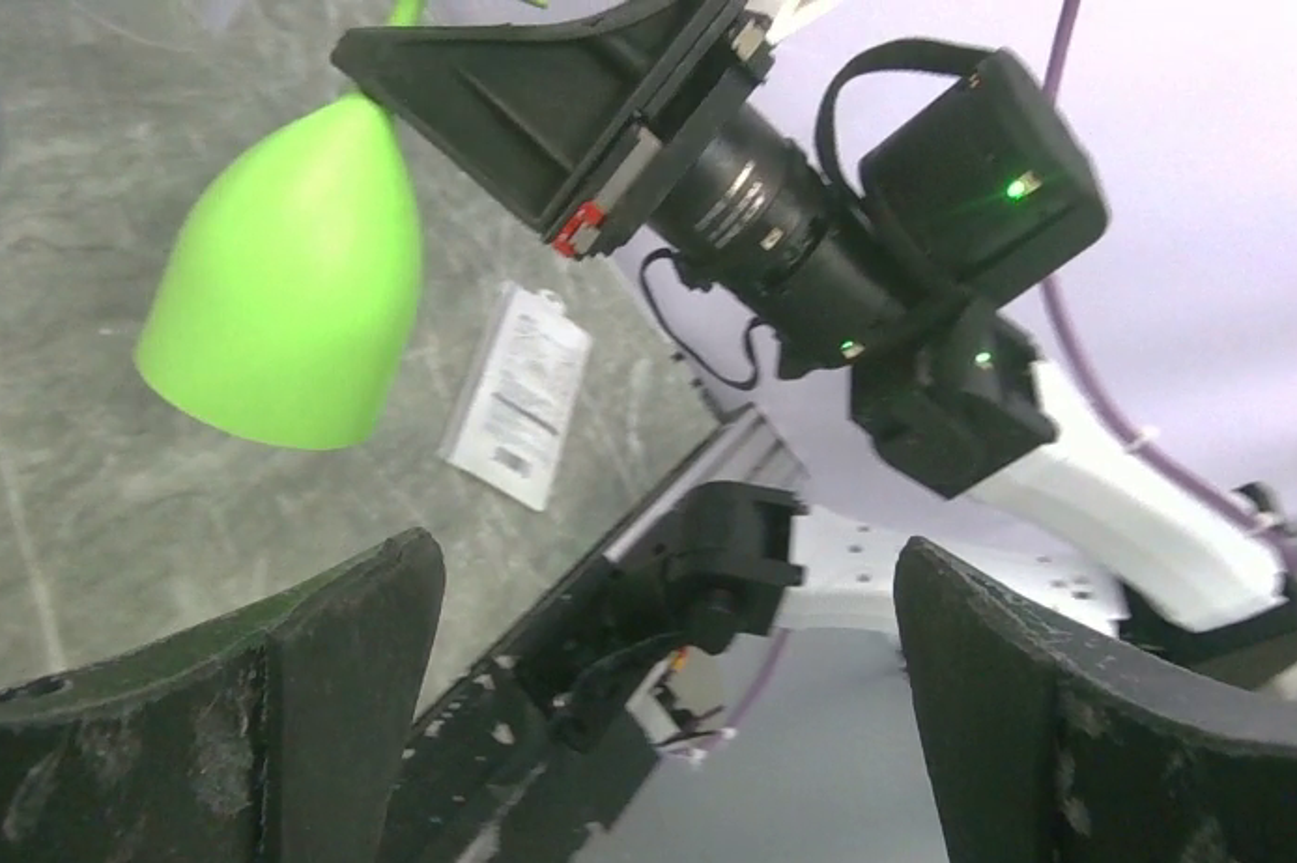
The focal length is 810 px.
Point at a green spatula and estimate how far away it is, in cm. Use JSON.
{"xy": [273, 337], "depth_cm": 25.2}
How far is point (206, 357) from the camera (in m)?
0.253
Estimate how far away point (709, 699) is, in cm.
57.7
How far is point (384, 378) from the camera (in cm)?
28.5
